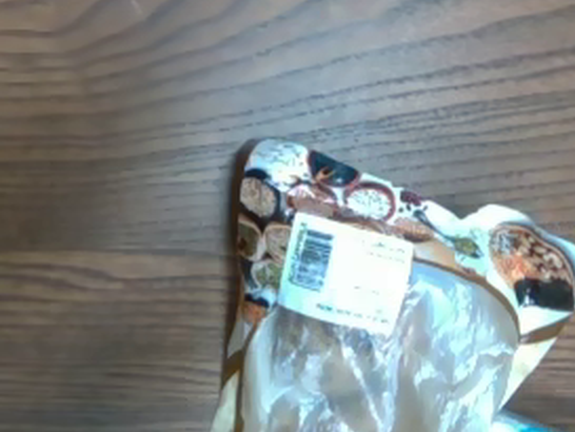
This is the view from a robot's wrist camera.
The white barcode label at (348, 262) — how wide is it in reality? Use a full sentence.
Width-wise, the white barcode label at (348, 262) comes in at 4.8 cm.
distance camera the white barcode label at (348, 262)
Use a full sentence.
Relative to the camera, the white barcode label at (348, 262) sits at a depth of 27.1 cm.
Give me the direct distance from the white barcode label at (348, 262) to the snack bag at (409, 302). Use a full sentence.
The snack bag at (409, 302) lies at a distance from the white barcode label at (348, 262) of about 2.9 cm.
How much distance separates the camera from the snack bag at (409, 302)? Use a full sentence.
The distance from the camera to the snack bag at (409, 302) is 27.1 cm.
